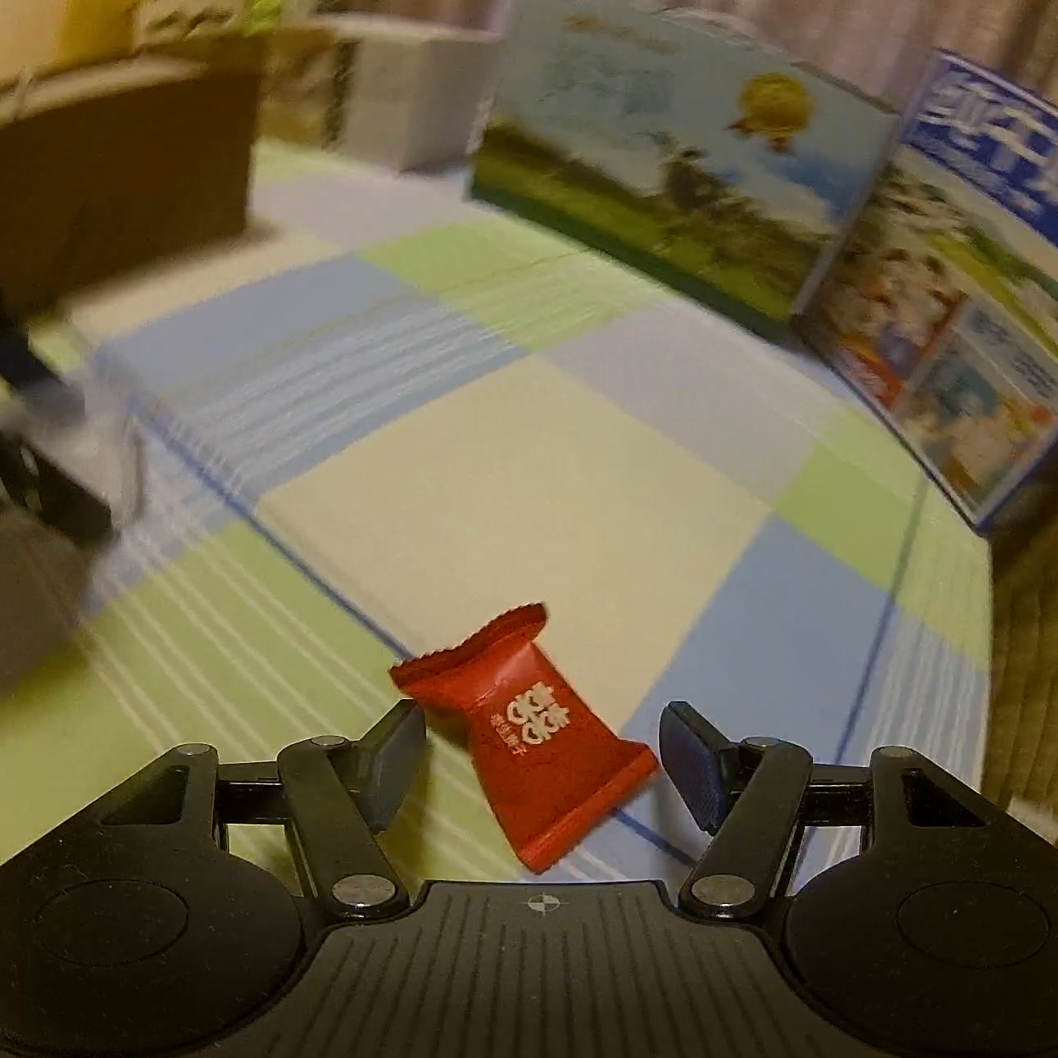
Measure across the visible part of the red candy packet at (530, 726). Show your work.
Physical span ≈ 6.0 cm
Endpoints: (468, 639), (598, 822)
Span in pixels = √((598 − 468)² + (822 − 639)²) = 224 px
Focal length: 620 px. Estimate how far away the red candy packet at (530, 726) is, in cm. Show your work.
Depth = focal length × physical span / span in pixels = 620 × 6.0 / 224 = 16.6 cm
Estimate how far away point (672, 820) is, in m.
0.17
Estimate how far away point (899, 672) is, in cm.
23.6
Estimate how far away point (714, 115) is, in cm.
31.2
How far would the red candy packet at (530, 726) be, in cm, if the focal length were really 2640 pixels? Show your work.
Depth = focal length × physical span / span in pixels = 2640 × 6.0 / 224 = 70.7 cm
